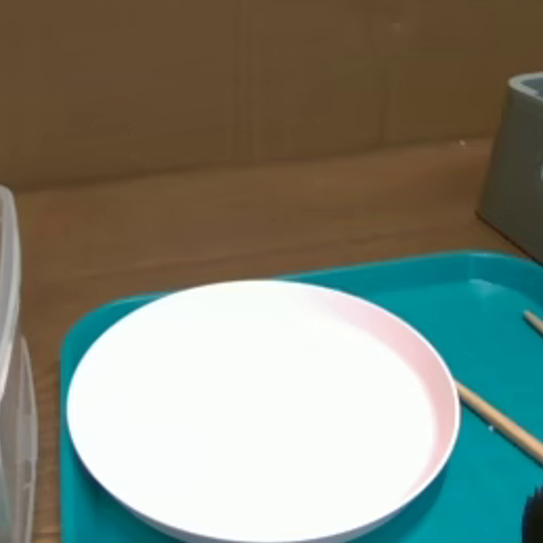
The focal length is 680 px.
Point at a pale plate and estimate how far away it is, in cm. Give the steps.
Pixel: (263, 409)
Edge pixels: (68, 417), (458, 417)
Size in pixels = 458 − 68 = 390 px
Physical size ≈ 17.9 cm
Depth = focal length × physical size / size in pixels = 680 × 17.9 / 390 = 31.2 cm
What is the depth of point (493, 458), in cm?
30.9
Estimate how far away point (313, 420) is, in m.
0.33
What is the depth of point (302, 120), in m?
0.62
